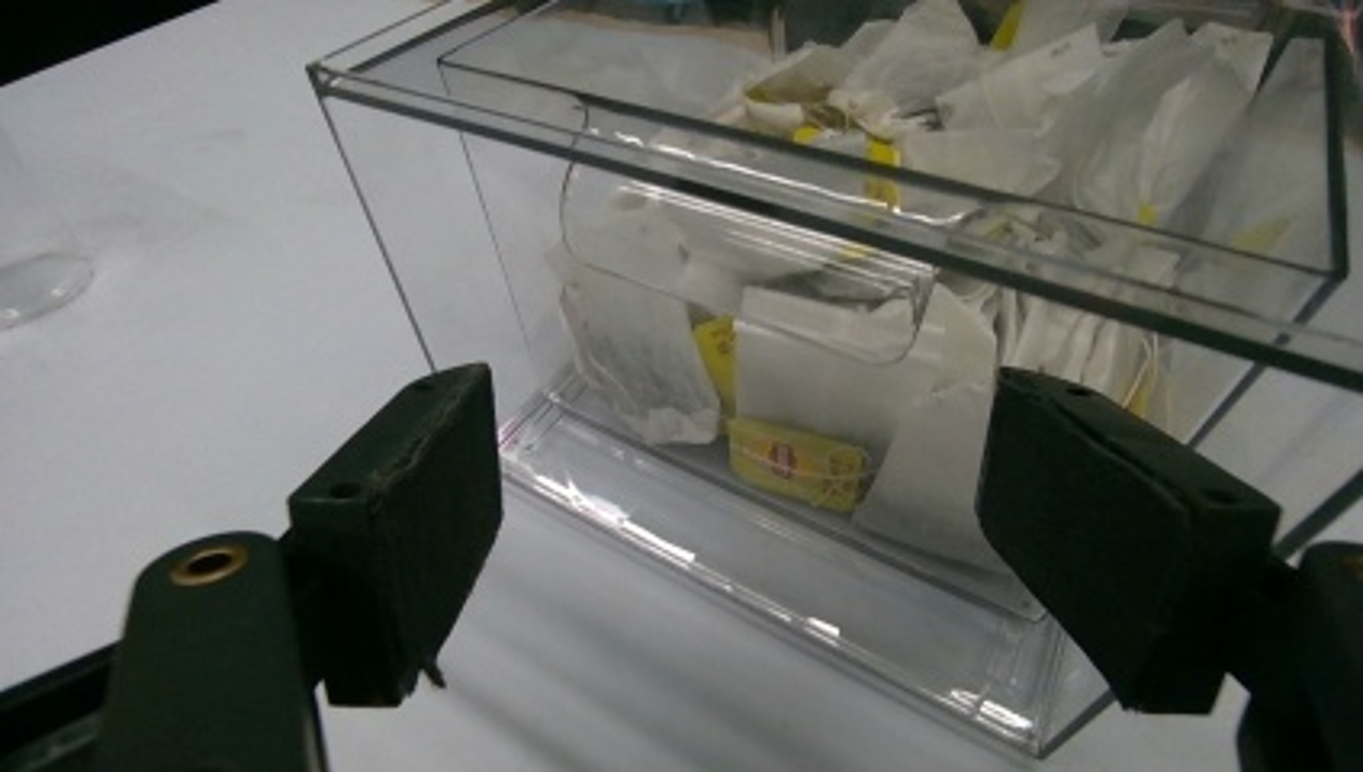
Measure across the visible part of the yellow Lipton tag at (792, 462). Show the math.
Real span ≈ 3.1 cm
Edge pixels: (730, 443), (859, 483)
Span in pixels = sqrt((859 - 730)^2 + (483 - 443)^2) = 135 px
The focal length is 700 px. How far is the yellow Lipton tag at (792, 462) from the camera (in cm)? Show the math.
Depth = focal length * real span / span in pixels = 700 * 3.1 / 135 = 16.1 cm
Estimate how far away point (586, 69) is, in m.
0.17
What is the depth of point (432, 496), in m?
0.08
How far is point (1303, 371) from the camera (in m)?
0.07
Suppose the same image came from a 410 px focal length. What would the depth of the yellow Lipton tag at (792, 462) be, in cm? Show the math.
Depth = focal length * real span / span in pixels = 410 * 3.1 / 135 = 9.4 cm
